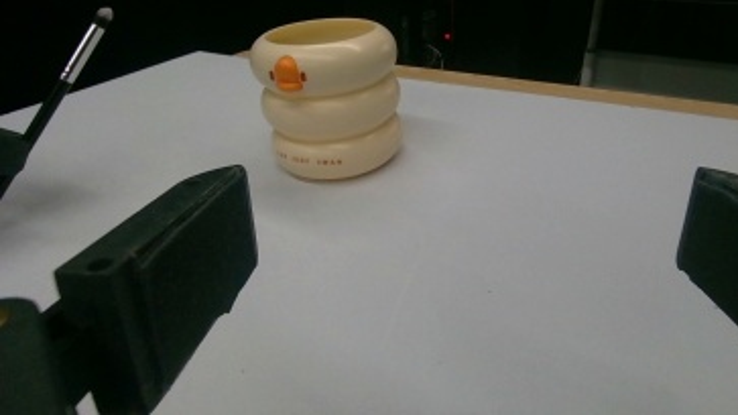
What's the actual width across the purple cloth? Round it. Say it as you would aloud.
no purple cloth visible

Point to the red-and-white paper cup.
not in frame

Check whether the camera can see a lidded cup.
no

